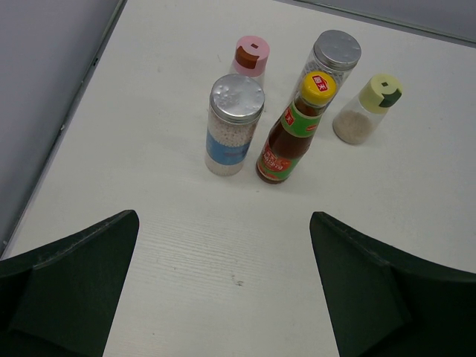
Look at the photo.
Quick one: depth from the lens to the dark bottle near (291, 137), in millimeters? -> It's about 317 millimeters away.
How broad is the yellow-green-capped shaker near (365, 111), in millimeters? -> 51 millimeters wide.
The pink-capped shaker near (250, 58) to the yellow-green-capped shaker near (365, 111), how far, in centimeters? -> Somewhere around 18 centimeters.
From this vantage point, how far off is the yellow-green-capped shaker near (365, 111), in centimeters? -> Its depth is about 41 centimeters.
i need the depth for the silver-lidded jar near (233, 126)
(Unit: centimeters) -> About 30 centimeters from the camera.
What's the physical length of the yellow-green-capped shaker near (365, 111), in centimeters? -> It's 11 centimeters long.
